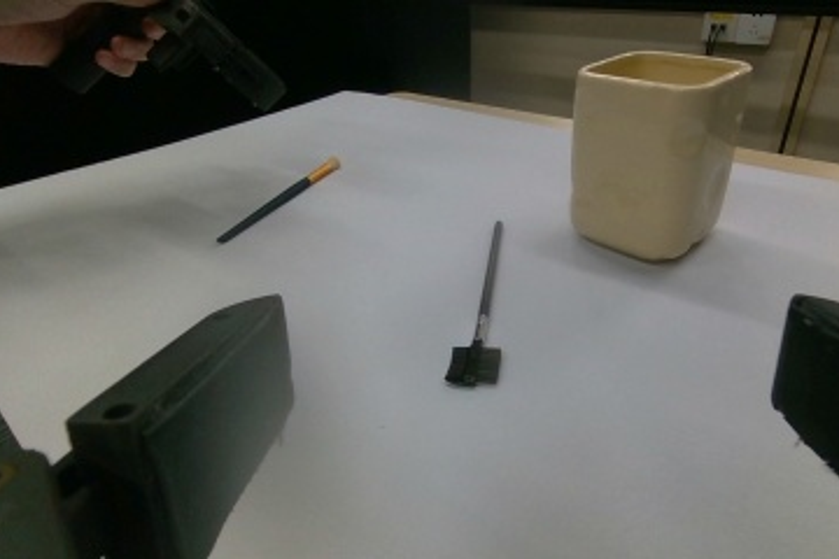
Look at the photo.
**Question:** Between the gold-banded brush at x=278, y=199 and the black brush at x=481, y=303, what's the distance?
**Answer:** Around 231 mm

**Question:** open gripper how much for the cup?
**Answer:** Around 98 mm

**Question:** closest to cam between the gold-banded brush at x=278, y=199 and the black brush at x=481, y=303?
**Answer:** The black brush

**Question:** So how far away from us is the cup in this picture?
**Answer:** Around 277 mm

